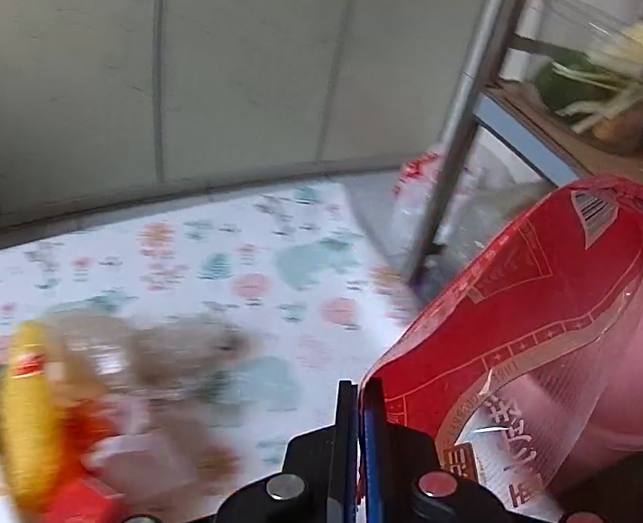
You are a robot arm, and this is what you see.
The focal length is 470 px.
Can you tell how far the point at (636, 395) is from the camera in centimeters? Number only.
36.2
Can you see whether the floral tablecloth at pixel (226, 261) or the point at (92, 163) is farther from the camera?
point at (92, 163)
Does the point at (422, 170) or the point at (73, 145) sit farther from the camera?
point at (422, 170)
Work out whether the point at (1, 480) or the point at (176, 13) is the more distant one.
point at (176, 13)
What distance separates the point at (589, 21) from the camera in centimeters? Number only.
42.2
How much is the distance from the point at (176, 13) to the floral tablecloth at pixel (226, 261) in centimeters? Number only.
68.7
